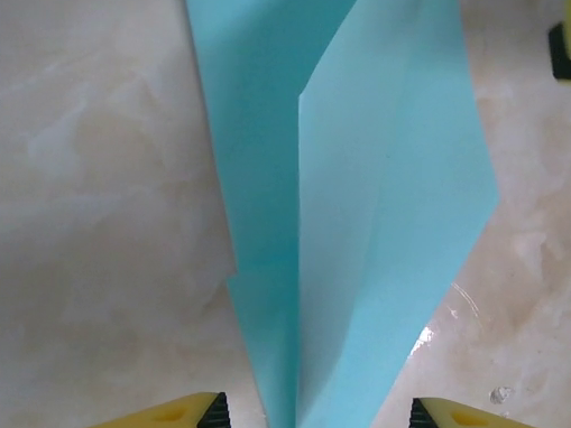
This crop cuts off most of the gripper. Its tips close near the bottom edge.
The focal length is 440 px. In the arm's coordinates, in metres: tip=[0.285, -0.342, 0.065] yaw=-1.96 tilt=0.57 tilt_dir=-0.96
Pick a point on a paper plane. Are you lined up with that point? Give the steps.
Paper plane: at (352, 206)
Going straight down, the gripper lands at: (268, 364)
Error right in the picture ≈ 0.027 m
Error up in the picture ≈ 0.052 m
Picture right, in the arm's axes = (cos(yaw), sin(yaw)) = (cos(-1.96), sin(-1.96)) = (-0.379, -0.925)
Picture up, in the arm's axes = (-sin(yaw), cos(yaw)) = (0.925, -0.379)
Move = error right · picture right + error up · picture up = 0.027 · (-0.379, -0.925) + 0.052 · (0.925, -0.379) = (0.038, -0.045) m
Goal = tip + move = (0.285, -0.342) + (0.038, -0.045) = (0.323, -0.387) m
Length of the move = √(0.038² + (-0.045)²) = 0.059 m
Lined up (within 0.02 m)? 0.059 ≥ 0.02, so no
